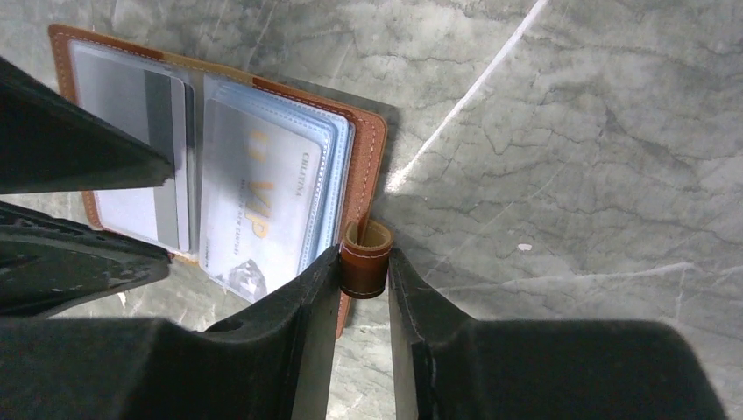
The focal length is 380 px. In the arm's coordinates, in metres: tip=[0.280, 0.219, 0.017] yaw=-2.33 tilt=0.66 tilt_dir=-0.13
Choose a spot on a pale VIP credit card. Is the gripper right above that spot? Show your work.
Pale VIP credit card: at (261, 164)
Going straight down, the gripper lands at: (364, 255)
Gap right in the image ≈ -0.040 m
Gap up in the image ≈ 0.034 m
Image right, in the arm's axes = (cos(yaw), sin(yaw)) = (cos(-2.33), sin(-2.33)) = (-0.688, -0.725)
Image up, in the arm's axes = (-sin(yaw), cos(yaw)) = (0.725, -0.688)
Move = gap right * image right + gap up * image up = -0.040 * (-0.688, -0.725) + 0.034 * (0.725, -0.688) = (0.052, 0.006) m
Goal = tip + move = (0.280, 0.219) + (0.052, 0.006) = (0.332, 0.225) m
Distance to move = sqrt(0.052^2 + 0.006^2) = 0.052 m
Lined up (within 0.02 m)? 0.052 >= 0.02, so no
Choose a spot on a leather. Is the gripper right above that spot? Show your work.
Leather: at (370, 139)
Going straight down, the gripper lands at: (364, 255)
Gap right in the image ≈ 0.003 m
Gap up in the image ≈ 0.045 m
Image right, in the arm's axes = (cos(yaw), sin(yaw)) = (cos(-2.33), sin(-2.33)) = (-0.688, -0.725)
Image up, in the arm's axes = (-sin(yaw), cos(yaw)) = (0.725, -0.688)
Move = gap right * image right + gap up * image up = 0.003 * (-0.688, -0.725) + 0.045 * (0.725, -0.688) = (0.031, -0.033) m
Goal = tip + move = (0.280, 0.219) + (0.031, -0.033) = (0.311, 0.186) m
Distance to move = sqrt(0.031^2 + (-0.033)^2) = 0.045 m
Lined up (within 0.02 m)? 0.045 >= 0.02, so no
